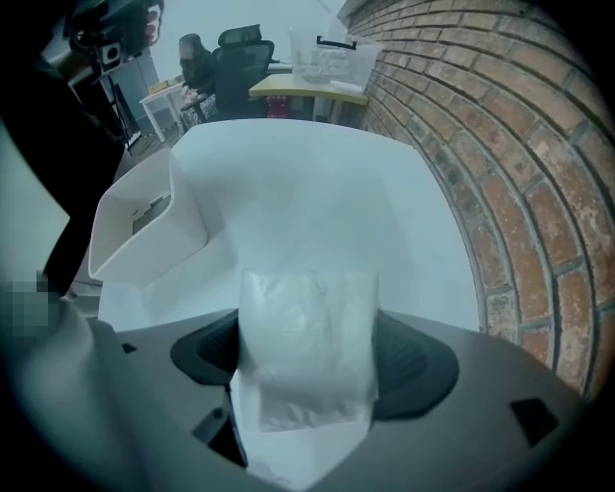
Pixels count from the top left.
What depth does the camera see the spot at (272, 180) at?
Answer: approx. 201 millimetres
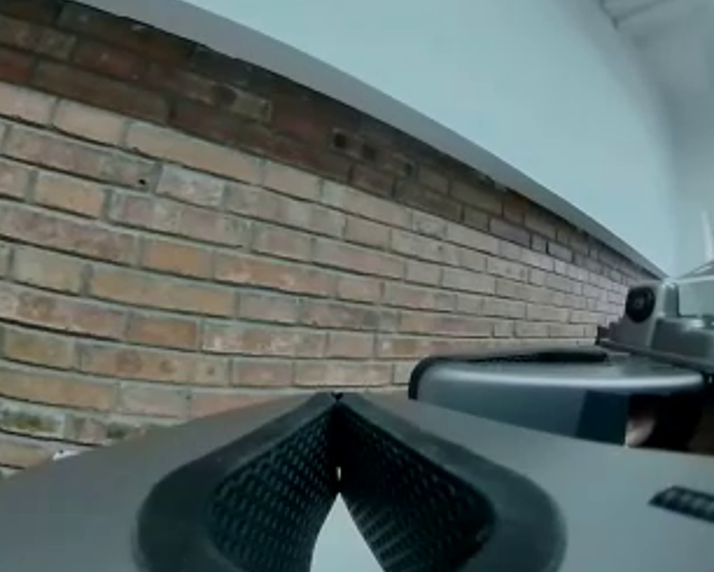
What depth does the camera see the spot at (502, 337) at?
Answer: approx. 1033 millimetres
